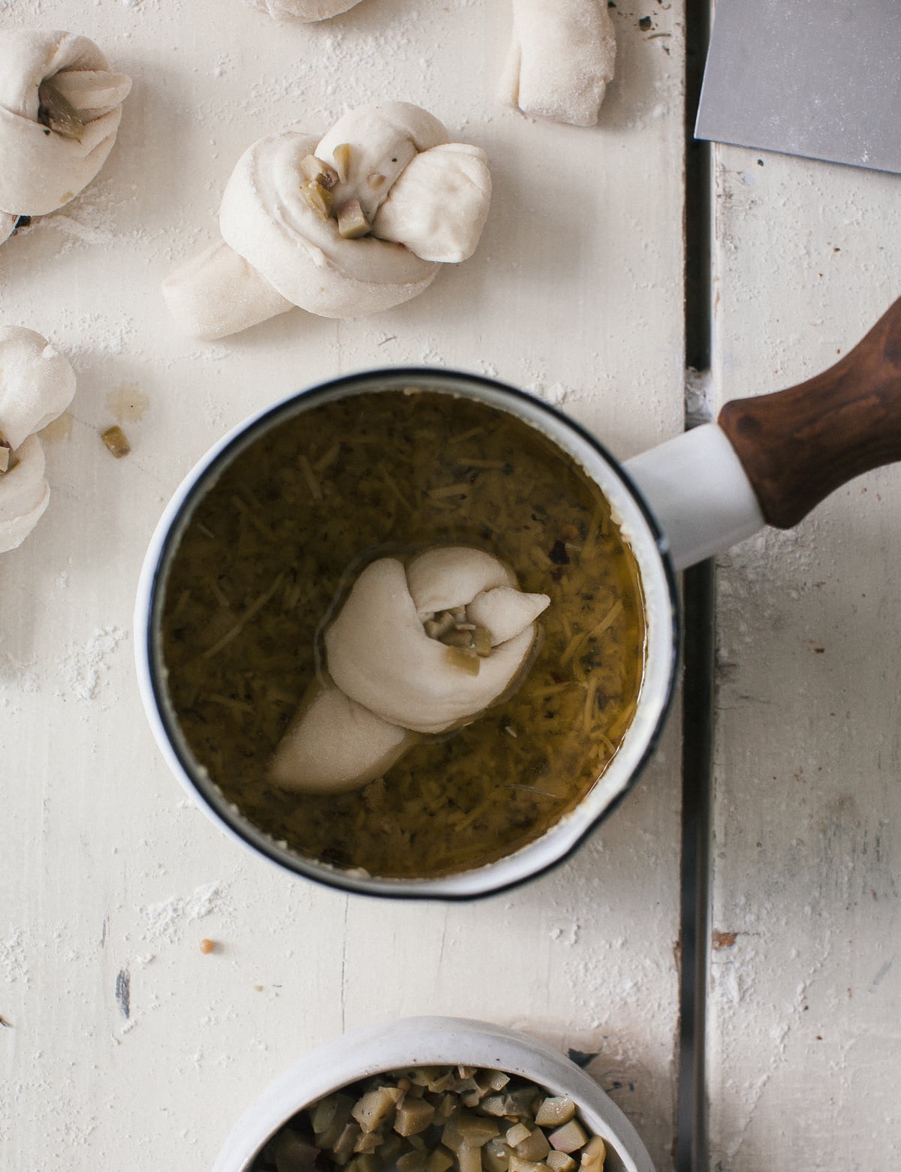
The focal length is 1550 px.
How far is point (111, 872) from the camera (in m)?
0.440
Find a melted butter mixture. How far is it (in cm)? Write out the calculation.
Location: (307, 563)
Endpoints: (233, 461), (581, 795)
Size in the image = sqrt((581 - 233)^2 + (795 - 461)^2) = 482 px
Real size: about 12.7 cm
Distance = focal length * real size / size in the image = 1550 * 12.7 / 482 = 40.8 cm
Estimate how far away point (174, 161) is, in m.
0.442
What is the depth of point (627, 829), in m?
0.447
